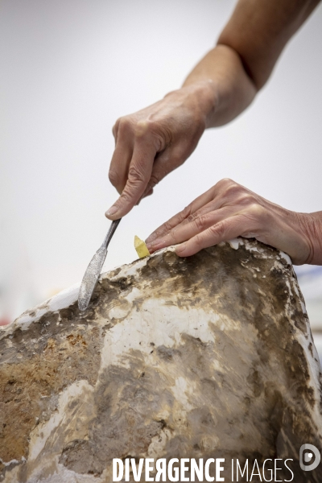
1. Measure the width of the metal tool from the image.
0.5 in.
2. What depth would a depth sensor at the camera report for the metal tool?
18.4 in.
